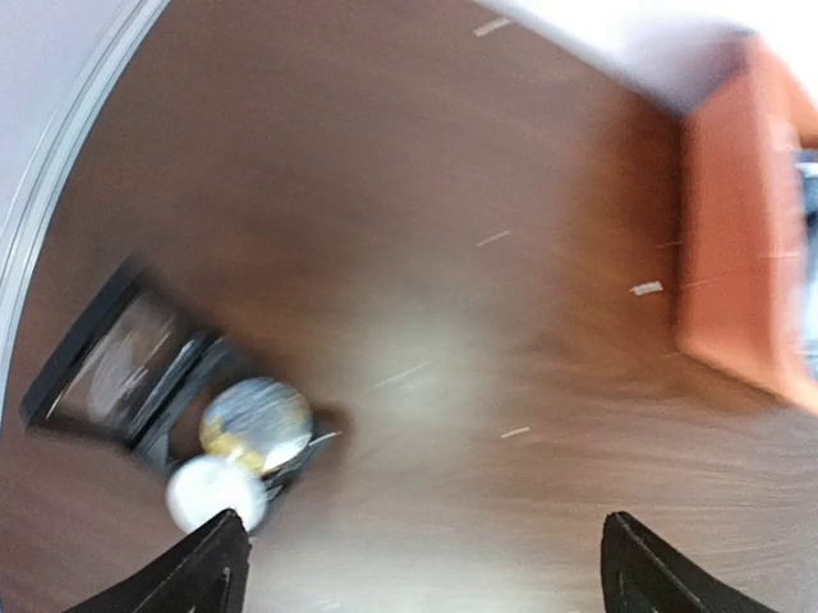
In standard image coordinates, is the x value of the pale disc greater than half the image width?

no

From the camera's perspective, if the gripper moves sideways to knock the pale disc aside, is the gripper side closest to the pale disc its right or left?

left

